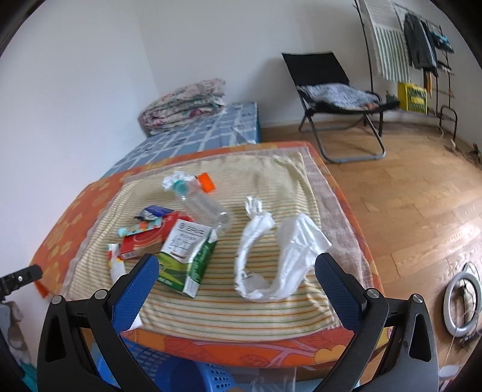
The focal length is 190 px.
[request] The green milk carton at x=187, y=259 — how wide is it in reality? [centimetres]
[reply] 7.4
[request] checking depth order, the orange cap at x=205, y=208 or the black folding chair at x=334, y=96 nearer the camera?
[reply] orange cap
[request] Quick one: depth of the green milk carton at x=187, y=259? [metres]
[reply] 0.238
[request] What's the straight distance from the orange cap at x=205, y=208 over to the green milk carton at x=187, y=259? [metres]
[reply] 0.158
